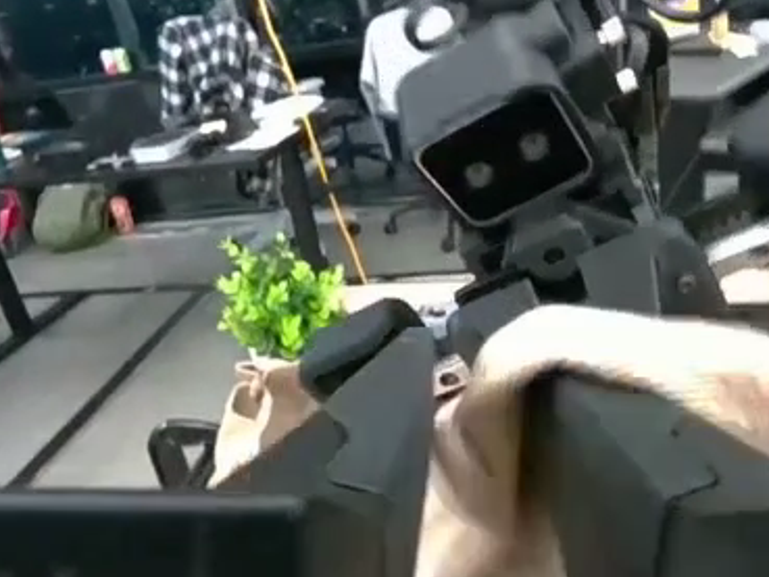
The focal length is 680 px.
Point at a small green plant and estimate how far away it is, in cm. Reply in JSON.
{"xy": [284, 294], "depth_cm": 62.8}
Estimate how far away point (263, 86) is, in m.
2.900
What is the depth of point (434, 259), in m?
3.109
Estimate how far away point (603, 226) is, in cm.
20.6
